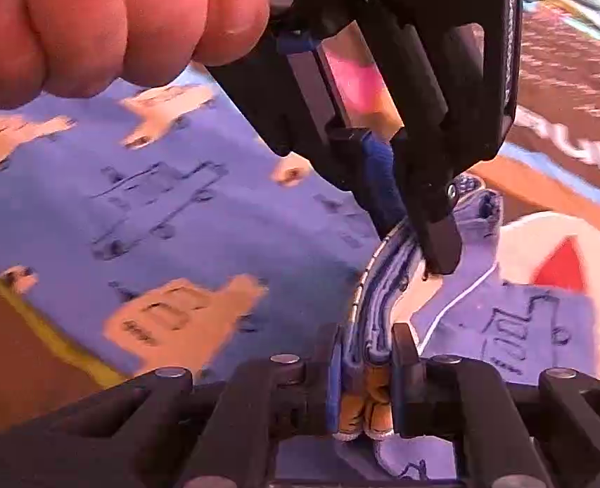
Estimate the distance from the camera to pixel column 115, row 315. (Unit: centimetres) A rough figure will do. -> 20
In this image, is pixel column 140, row 367 over 10 centimeters away from the camera? Reply YES or NO. -> YES.
Depth to pixel column 401, row 374, please. (Unit: centimetres) A rough figure will do. -> 10
What distance separates pixel column 7, row 409 from the camera (centimetres)? A rough figure will do. -> 15
How far does pixel column 401, row 374 sit from pixel column 169, row 339 (centimetres)? A rough figure will do. -> 12
